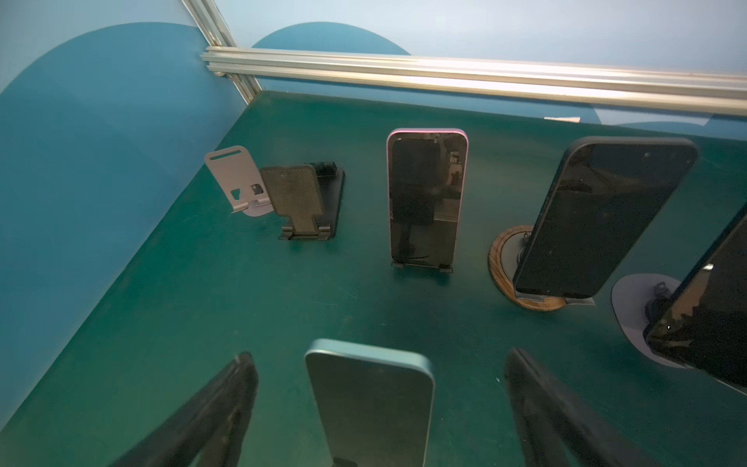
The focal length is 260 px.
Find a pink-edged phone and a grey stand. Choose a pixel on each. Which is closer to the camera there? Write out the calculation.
Pink-edged phone: at (426, 153), depth ≈ 23.4 cm
Grey stand: at (634, 287), depth ≈ 27.5 cm
Compare the depths: 23.4 < 27.5
Answer: pink-edged phone
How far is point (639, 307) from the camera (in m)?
0.266
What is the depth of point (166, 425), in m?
0.063
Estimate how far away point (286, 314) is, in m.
0.318
